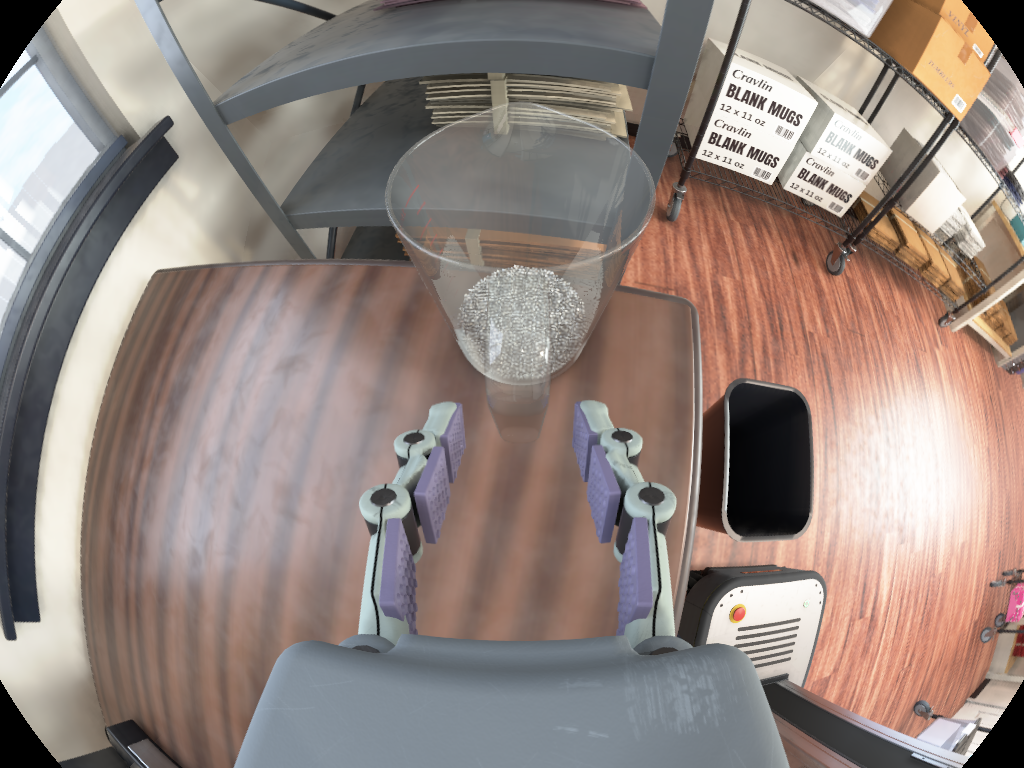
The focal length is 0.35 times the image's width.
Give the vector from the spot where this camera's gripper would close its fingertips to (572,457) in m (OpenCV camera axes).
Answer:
(0.039, 0.026, 0.100)

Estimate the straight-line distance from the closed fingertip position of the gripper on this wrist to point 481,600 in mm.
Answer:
140

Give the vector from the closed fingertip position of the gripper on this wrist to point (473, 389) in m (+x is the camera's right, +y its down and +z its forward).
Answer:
(-0.030, -0.020, 0.118)

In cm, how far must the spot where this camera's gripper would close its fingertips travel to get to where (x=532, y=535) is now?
11.3

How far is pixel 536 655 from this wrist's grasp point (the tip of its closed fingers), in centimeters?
9.6

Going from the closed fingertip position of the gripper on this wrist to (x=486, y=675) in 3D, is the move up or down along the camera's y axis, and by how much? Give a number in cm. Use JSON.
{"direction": "down", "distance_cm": 1.6}

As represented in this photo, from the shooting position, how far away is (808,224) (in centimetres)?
126.6

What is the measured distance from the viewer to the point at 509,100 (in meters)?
0.36

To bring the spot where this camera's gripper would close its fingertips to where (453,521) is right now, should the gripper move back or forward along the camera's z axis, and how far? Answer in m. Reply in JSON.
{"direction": "forward", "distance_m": 0.088}

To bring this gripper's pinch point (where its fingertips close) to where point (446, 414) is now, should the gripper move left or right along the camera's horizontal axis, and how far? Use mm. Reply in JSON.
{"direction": "left", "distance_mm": 28}

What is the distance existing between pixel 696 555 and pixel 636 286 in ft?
2.86

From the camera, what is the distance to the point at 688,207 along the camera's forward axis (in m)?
1.26

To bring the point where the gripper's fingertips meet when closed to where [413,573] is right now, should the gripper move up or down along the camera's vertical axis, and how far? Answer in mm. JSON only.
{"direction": "down", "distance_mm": 27}

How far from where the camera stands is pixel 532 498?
0.754 feet

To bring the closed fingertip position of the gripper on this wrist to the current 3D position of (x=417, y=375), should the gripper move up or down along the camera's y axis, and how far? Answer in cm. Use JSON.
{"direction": "up", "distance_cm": 3.1}

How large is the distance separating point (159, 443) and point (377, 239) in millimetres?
483

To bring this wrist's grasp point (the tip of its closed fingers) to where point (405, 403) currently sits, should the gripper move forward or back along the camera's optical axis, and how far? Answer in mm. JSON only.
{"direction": "forward", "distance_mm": 116}

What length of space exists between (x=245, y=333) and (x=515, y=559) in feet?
1.05

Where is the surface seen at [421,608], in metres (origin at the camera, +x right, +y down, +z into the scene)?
(-0.062, 0.154, 0.205)

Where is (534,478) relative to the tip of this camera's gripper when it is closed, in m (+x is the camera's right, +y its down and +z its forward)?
(0.013, 0.039, 0.096)
